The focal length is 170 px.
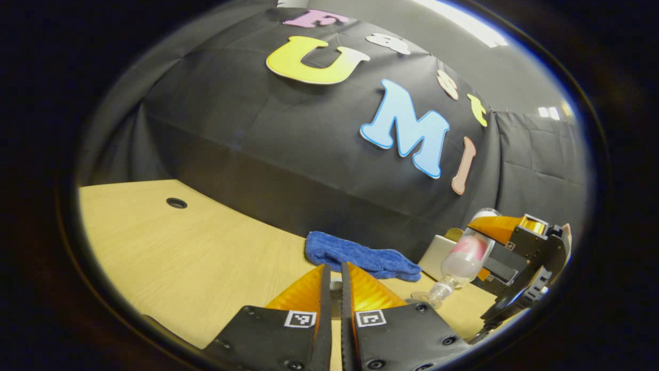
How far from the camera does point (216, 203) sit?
1.428 ft

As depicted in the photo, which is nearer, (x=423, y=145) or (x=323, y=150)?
(x=323, y=150)

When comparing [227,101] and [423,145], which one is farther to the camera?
[423,145]

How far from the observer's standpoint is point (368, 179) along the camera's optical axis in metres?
0.52

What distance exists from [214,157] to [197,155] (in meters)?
0.07

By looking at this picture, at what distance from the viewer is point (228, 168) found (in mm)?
435

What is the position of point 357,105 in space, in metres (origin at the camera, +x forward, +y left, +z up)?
(0.503, -0.090, 0.299)

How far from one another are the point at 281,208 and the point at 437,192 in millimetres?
597

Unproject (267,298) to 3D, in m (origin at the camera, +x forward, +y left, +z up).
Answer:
(0.170, 0.085, -0.171)

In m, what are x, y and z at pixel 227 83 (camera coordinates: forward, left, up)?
(0.397, 0.343, 0.392)

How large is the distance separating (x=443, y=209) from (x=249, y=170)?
76.0cm

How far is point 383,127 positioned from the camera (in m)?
0.53

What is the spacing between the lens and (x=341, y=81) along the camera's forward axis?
1.603 feet

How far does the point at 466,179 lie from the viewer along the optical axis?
2.141 ft

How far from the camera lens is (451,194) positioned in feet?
2.04

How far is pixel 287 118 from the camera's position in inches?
18.00

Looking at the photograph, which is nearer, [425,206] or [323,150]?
[323,150]

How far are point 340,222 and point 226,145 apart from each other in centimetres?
43.7

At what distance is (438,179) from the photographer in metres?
0.60

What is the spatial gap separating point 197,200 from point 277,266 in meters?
0.33

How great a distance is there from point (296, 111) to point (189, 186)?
436 millimetres
